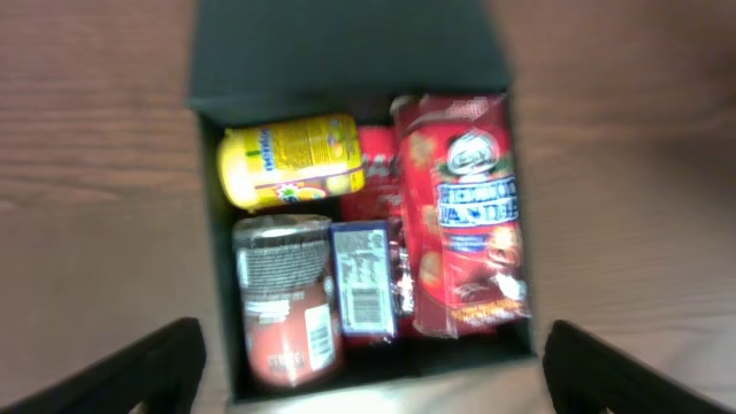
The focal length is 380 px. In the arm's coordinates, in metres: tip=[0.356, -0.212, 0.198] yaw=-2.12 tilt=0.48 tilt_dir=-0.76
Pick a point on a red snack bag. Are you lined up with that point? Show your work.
Red snack bag: pixel (458, 184)
Spot straight below the gripper: (342, 259)
Offset right in the image ≈ 0.068 m
Offset up in the image ≈ 0.050 m
Image right, in the arm's axes = (cos(yaw), sin(yaw)) = (cos(-2.12), sin(-2.12)) = (-0.522, -0.853)
Image up, in the arm's axes = (-sin(yaw), cos(yaw)) = (0.853, -0.522)
Move = offset right × image right + offset up × image up = 0.068 × (-0.522, -0.853) + 0.050 × (0.853, -0.522) = (0.007, -0.084) m
Target = tip + move = (0.356, -0.212) + (0.007, -0.084) = (0.363, -0.296) m
Distance to move = √(0.007² + (-0.084)²) = 0.084 m
Lined up (within 0.02 m)? 0.084 ≥ 0.02, so no
